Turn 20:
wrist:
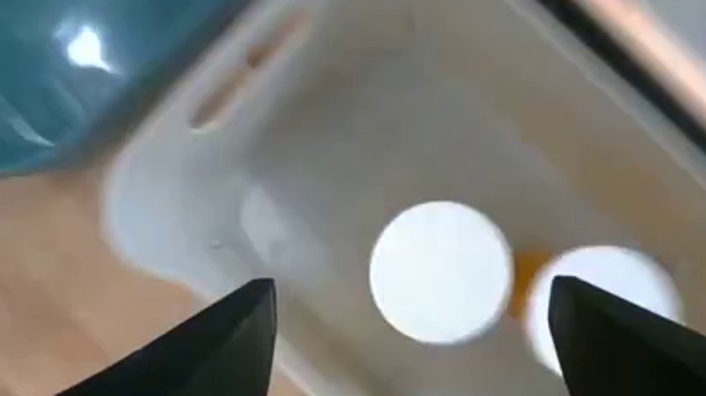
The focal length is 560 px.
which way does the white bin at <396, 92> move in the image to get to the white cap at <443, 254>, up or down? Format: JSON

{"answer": "down"}

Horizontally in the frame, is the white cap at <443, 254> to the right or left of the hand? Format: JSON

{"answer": "right"}

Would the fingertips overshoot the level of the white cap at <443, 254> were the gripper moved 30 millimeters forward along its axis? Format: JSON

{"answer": false}

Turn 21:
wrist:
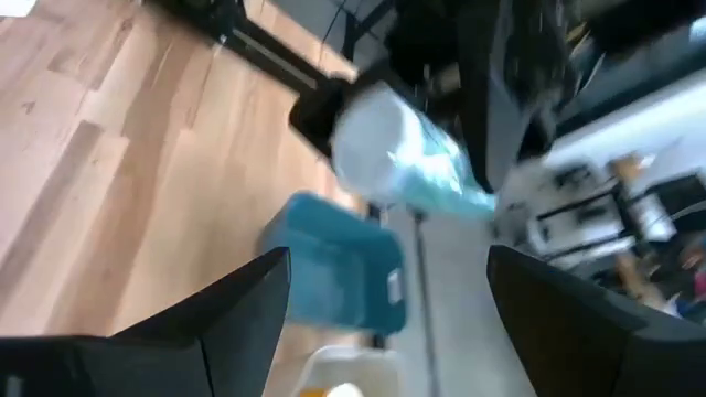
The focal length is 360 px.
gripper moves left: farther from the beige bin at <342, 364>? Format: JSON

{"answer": false}

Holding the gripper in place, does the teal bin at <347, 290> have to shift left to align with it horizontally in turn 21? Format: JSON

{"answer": false}

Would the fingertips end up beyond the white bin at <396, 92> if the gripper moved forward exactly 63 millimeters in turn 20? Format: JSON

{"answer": false}

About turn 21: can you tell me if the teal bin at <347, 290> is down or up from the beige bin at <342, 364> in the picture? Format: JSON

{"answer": "up"}

